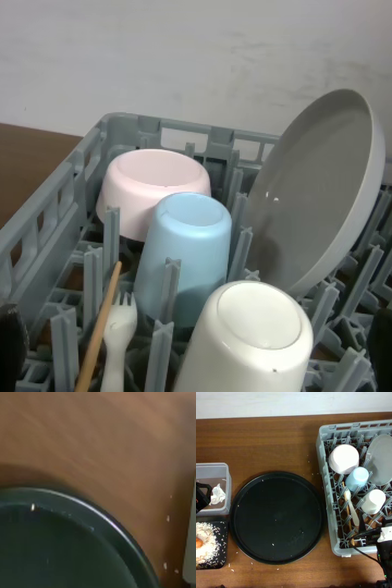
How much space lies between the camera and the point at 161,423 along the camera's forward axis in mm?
601

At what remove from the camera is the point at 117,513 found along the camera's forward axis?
1.683 ft

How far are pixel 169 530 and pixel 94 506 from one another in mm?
144

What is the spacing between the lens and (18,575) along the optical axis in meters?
0.403

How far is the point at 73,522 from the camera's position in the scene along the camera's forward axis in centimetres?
46.2

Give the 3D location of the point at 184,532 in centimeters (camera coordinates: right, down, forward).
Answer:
(10.7, 5.6, 58.9)

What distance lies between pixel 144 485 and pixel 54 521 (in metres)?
0.151

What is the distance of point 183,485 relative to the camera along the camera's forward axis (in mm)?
606

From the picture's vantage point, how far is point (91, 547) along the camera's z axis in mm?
474

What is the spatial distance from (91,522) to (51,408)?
0.130m

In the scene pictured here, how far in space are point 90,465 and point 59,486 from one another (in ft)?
0.178

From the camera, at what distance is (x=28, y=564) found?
0.414 metres

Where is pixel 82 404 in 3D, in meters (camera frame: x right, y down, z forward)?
(-0.020, -0.096, 0.511)

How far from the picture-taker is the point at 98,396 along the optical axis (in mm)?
531

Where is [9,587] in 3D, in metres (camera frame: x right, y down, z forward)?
(-0.082, 0.091, 0.395)

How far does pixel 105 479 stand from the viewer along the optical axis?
1.675 feet
